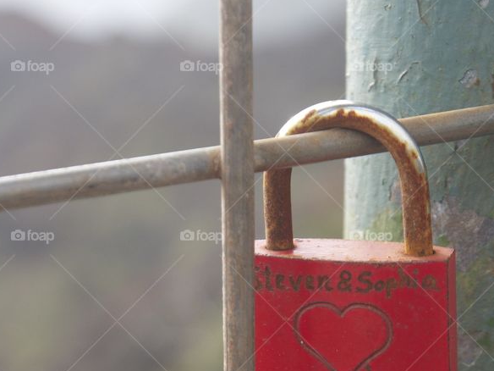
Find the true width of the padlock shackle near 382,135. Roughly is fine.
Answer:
3 cm.
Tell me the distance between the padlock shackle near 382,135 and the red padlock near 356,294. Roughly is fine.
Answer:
3 cm.
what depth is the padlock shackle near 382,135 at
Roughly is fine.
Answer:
31 cm.
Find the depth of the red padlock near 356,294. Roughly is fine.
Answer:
32 cm.
